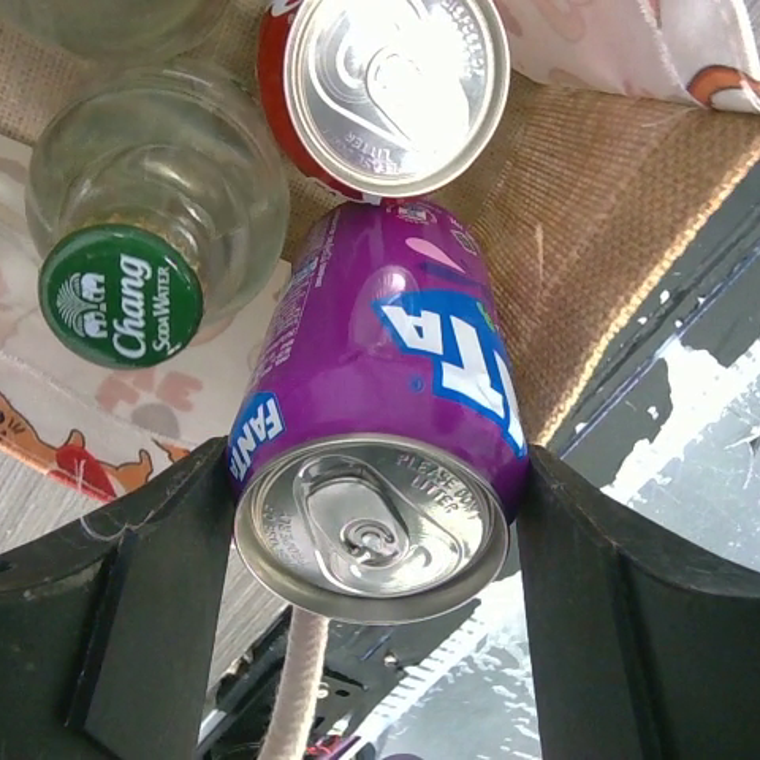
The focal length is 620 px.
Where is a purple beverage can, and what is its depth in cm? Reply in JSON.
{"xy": [377, 452], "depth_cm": 11.0}
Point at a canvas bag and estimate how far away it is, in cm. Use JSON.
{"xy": [592, 186], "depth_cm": 17.8}
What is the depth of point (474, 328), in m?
0.136
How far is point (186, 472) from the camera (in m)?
0.116
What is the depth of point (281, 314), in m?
0.149
